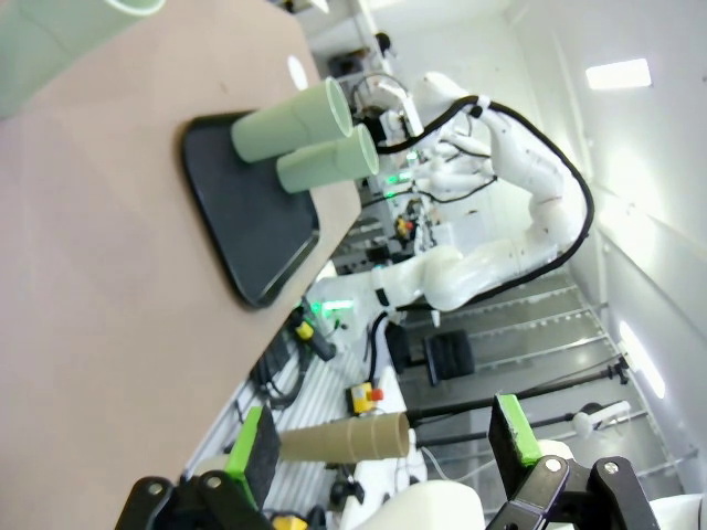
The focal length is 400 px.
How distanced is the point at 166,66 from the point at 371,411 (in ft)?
3.281

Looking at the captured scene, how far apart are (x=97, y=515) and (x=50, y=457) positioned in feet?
0.200

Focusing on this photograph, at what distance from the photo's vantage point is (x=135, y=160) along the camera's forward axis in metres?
0.355

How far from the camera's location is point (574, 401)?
3.180 metres

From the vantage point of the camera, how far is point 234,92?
22.72 inches

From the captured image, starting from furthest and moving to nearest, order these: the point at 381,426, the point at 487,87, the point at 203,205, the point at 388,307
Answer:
the point at 487,87
the point at 388,307
the point at 381,426
the point at 203,205

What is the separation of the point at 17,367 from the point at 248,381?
0.524 m

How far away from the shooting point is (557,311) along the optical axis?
4371mm

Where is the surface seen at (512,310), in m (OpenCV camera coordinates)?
(1.899, 0.474, 4.547)

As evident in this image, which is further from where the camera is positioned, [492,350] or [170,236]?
[492,350]

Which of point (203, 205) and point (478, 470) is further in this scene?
point (478, 470)

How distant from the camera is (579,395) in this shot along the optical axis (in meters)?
3.222

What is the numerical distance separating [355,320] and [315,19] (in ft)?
11.298

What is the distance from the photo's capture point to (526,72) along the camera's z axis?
14.615ft

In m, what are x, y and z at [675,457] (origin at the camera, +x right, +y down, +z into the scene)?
(2.826, 1.636, 2.414)

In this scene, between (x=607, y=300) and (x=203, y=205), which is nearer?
(x=203, y=205)

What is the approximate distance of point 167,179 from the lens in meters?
0.400

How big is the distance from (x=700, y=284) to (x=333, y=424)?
3052mm

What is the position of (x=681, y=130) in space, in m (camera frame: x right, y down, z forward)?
(2.382, -1.020, 2.086)

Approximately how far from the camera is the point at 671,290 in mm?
2666

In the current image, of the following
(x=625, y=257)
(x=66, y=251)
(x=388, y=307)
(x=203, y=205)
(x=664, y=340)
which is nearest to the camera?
(x=66, y=251)

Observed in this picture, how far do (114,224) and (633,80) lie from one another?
356.7 centimetres

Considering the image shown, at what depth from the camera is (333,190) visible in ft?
3.114
